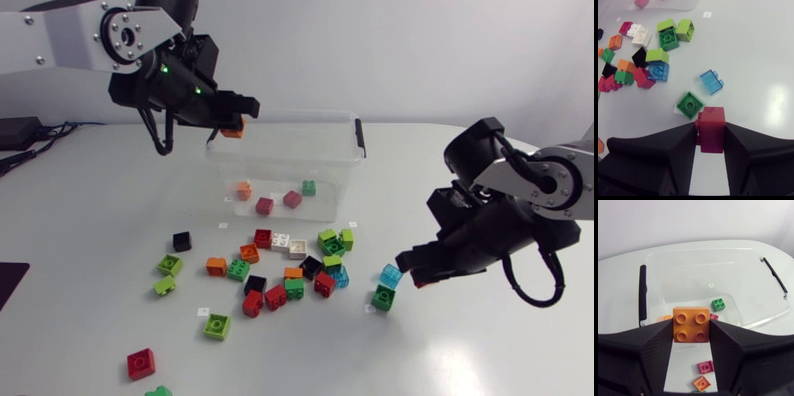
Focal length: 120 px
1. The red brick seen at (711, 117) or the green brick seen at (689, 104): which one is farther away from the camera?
The green brick.
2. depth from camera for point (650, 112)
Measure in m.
0.222 meters.
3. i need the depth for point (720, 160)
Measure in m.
0.192 meters.
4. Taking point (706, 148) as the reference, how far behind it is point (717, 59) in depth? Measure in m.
0.105 meters.
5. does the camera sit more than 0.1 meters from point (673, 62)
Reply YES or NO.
YES.
